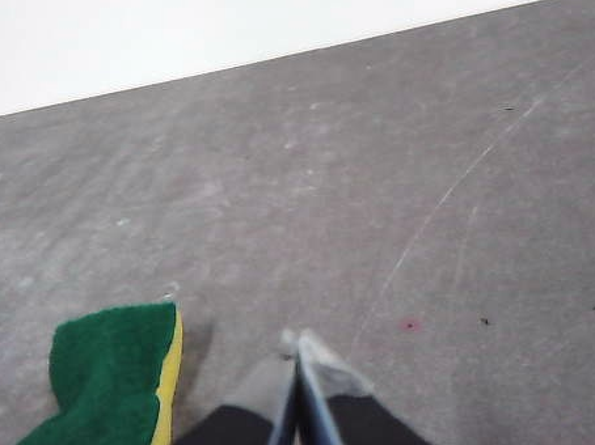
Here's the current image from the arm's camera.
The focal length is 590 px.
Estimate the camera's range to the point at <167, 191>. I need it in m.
about 0.513 meters

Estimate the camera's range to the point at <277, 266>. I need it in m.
about 0.379 meters

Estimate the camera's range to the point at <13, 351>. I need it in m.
about 0.368 meters

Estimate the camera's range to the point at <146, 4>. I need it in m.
about 0.748 meters

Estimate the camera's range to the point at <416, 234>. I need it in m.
about 0.371 meters

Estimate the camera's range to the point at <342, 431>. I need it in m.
about 0.087 meters

